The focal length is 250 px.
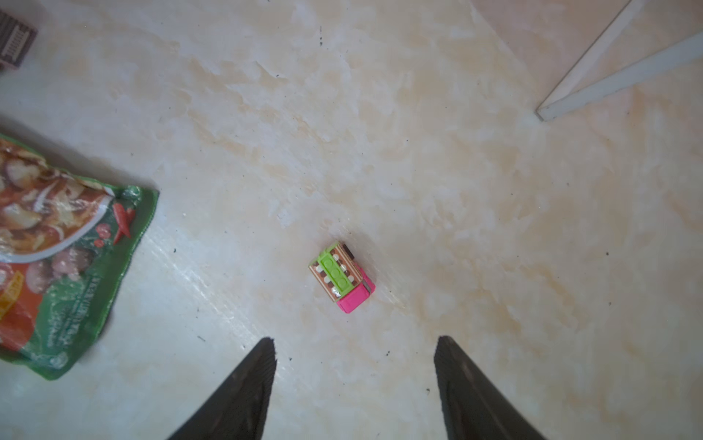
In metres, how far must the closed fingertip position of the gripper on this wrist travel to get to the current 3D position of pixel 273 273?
0.111

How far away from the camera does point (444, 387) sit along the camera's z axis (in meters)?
0.089

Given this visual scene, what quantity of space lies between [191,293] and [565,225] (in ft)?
1.026

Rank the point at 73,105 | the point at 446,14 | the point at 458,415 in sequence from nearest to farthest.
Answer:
the point at 458,415, the point at 73,105, the point at 446,14

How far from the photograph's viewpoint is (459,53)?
0.685 ft

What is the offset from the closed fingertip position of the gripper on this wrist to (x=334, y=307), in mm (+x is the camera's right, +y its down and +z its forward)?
(-14, 21, 98)

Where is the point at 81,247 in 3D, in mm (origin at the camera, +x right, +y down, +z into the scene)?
(-173, 23, 155)

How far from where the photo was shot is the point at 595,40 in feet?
0.736

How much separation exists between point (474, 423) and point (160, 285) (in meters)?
0.204

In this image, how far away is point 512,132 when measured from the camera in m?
0.214

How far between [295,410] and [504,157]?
10.10 inches

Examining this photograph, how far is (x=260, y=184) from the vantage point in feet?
0.612

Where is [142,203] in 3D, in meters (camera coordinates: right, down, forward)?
(-0.146, -0.004, 0.169)

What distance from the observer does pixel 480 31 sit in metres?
0.212

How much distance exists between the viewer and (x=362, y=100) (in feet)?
0.648

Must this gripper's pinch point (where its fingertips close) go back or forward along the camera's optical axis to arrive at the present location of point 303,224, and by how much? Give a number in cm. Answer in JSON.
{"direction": "forward", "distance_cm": 9.6}

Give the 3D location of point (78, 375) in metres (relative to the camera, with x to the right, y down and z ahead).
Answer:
(-0.190, 0.107, 0.169)

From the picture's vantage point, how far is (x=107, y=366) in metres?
0.172

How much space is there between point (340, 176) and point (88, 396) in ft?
0.743

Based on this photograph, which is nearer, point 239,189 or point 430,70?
point 239,189

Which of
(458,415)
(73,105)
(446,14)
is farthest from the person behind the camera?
(446,14)

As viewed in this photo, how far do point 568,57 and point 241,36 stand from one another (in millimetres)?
283

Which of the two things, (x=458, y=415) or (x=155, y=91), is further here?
(x=155, y=91)

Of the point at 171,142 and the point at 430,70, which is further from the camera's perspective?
the point at 430,70

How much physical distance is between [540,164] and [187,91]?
0.294 metres

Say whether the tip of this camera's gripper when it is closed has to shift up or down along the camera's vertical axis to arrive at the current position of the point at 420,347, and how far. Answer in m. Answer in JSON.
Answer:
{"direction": "down", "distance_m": 0.055}

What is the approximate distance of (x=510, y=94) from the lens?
0.214m
